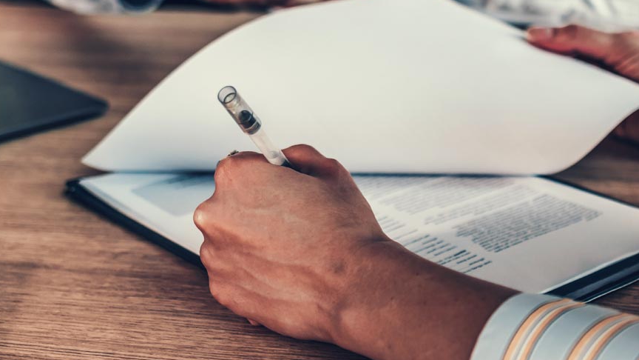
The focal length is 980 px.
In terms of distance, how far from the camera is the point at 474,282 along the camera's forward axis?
46cm

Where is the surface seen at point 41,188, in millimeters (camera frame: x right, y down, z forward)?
(-191, 6, 701)

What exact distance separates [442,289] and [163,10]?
0.80 m

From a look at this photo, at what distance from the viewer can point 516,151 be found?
0.67 metres

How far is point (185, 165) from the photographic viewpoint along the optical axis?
692 mm

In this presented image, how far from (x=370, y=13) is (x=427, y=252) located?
251 mm

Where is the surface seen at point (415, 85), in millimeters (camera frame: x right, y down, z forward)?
(67, -66, 683)

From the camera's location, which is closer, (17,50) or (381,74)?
(381,74)

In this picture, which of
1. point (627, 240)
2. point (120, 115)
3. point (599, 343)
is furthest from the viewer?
point (120, 115)

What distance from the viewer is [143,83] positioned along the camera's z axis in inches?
36.0

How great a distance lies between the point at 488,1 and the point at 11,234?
2.04 feet

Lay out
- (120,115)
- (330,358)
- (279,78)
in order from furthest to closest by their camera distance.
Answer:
1. (120,115)
2. (279,78)
3. (330,358)

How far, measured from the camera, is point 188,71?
2.22ft

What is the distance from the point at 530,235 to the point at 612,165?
0.56ft

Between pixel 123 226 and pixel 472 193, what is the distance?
0.74ft

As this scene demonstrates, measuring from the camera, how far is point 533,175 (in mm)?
685

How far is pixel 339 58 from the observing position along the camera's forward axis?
693 millimetres

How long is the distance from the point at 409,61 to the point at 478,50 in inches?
2.5

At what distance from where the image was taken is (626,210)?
2.04ft

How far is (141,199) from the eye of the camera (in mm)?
659

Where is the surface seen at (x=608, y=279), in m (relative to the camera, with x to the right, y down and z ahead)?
(0.16, 0.05, 0.53)

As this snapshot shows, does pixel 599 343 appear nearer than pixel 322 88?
Yes

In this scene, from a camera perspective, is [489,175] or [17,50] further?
[17,50]
